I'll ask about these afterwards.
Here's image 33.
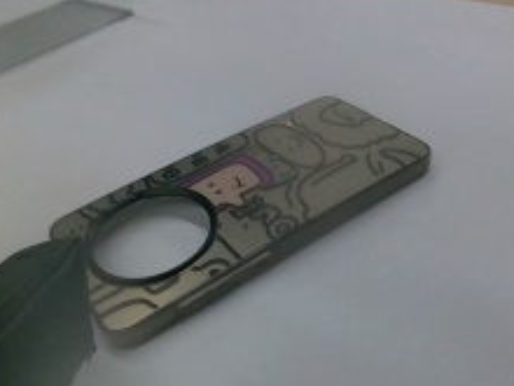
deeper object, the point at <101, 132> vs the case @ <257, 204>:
The point at <101, 132>.
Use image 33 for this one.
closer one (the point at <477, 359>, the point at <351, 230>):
The point at <477, 359>.
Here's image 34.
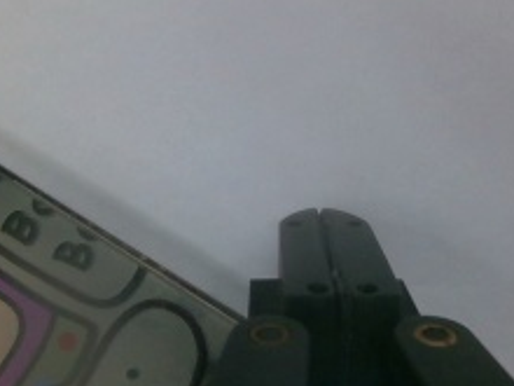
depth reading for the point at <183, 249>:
11.6 cm.
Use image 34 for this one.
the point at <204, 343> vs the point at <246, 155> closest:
The point at <204, 343>.
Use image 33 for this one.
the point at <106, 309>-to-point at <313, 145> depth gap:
6.3 cm.
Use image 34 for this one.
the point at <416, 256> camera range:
10.9 cm.
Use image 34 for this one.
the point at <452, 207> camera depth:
11.1 cm.
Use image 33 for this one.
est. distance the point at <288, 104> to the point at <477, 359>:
18.7 cm.
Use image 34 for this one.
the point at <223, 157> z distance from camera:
12.1 cm.
